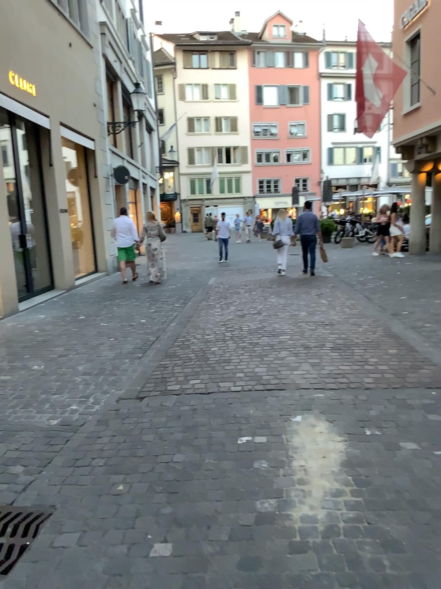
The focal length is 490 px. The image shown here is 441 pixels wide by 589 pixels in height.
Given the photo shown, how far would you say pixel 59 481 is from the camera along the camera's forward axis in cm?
268

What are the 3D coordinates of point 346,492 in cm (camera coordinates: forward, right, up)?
(235, 61, -98)

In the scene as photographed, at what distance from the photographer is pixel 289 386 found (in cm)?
390

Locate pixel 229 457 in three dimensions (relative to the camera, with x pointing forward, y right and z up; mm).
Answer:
(2770, 58, -962)

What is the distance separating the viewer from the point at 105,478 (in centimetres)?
266

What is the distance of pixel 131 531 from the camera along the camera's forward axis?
2.19m

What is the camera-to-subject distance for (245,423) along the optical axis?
323 cm

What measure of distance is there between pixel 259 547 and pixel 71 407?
7.04 feet

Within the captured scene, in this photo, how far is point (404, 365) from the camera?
423 cm

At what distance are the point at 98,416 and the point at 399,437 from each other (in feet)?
6.69

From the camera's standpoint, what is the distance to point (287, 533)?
2070 mm

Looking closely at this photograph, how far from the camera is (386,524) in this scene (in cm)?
210

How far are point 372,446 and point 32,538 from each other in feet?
6.04

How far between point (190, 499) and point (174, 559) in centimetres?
42

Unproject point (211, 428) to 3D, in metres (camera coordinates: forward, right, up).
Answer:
(3.20, -0.05, -0.92)

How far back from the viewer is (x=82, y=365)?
4.72 m
